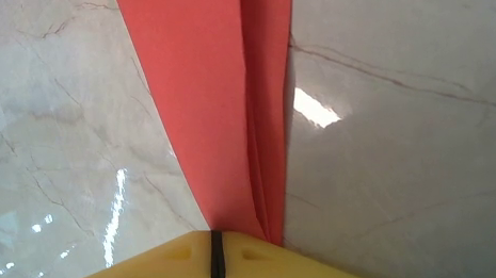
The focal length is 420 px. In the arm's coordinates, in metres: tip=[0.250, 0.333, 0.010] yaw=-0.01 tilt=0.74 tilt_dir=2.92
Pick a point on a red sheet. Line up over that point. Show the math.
Red sheet: at (207, 19)
Going straight down, the gripper lands at: (229, 245)
Gap right in the picture ≈ -0.003 m
Gap up in the picture ≈ 0.051 m
Picture right, in the arm's axes = (cos(yaw), sin(yaw)) = (cos(-0.01), sin(-0.01)) = (1.000, -0.010)
Picture up, in the arm's axes = (-sin(yaw), cos(yaw)) = (0.010, 1.000)
Move = gap right × picture right + gap up × picture up = -0.003 × (1.000, -0.010) + 0.051 × (0.010, 1.000) = (-0.002, 0.051) m
New position = tip + move = (0.250, 0.333) + (-0.002, 0.051) = (0.248, 0.384) m
Distance to move = √((-0.002)² + 0.051²) = 0.051 m
Already lined up (within 0.02 m)? 0.051 ≥ 0.02, so no
